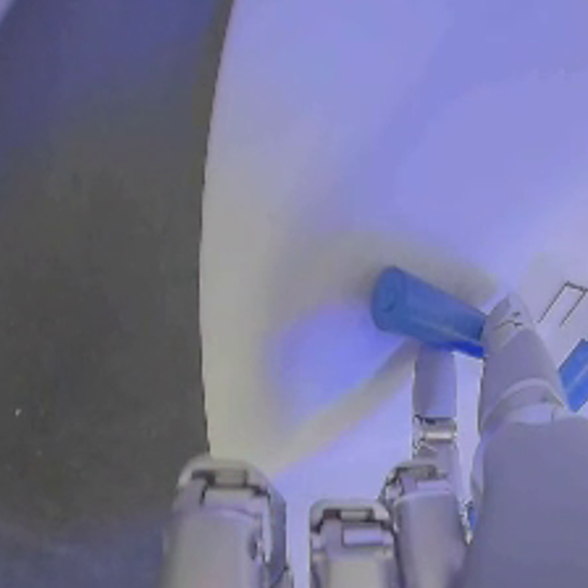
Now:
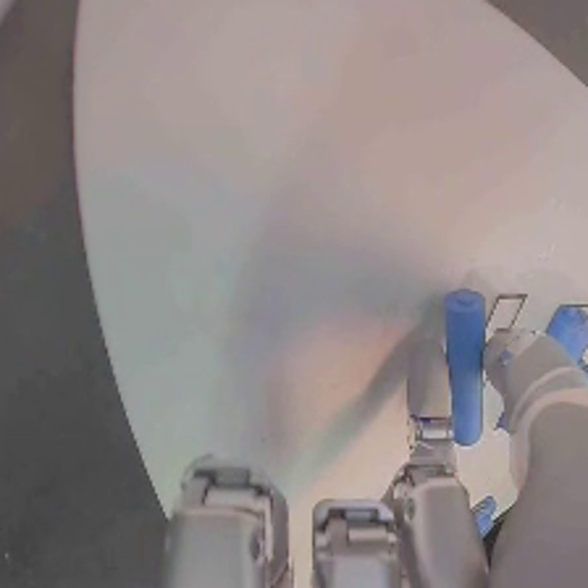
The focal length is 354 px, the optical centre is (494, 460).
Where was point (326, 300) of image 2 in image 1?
[419, 233]
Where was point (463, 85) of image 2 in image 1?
[581, 76]
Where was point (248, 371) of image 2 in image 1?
[328, 280]
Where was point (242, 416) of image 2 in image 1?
[309, 326]
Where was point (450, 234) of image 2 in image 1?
[536, 210]
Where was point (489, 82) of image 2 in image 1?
out of view
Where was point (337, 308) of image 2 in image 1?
[426, 245]
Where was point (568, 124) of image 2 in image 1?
out of view
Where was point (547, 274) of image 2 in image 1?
out of view
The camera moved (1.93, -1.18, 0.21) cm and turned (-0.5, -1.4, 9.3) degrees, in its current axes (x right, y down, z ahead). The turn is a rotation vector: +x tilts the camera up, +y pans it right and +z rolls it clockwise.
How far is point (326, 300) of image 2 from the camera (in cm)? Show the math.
Same point in image 1: (419, 233)
Lens distortion: too large to triangulate
Estimated depth ≈ 8.6 cm
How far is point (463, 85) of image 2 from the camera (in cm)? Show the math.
Same point in image 1: (581, 76)
Lens distortion: too large to triangulate
Estimated depth ≈ 7.0 cm
